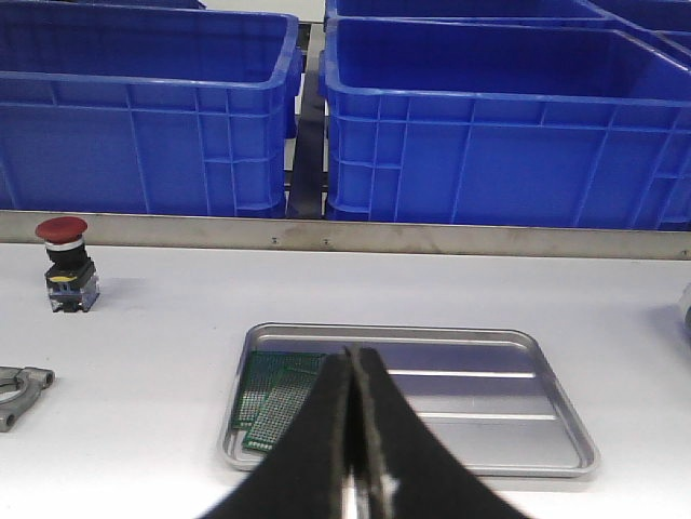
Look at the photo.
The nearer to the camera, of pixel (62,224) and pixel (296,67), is pixel (62,224).
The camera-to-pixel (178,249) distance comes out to 0.580 m.
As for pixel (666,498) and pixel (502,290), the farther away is pixel (502,290).
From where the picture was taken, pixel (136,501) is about 0.302 m away.
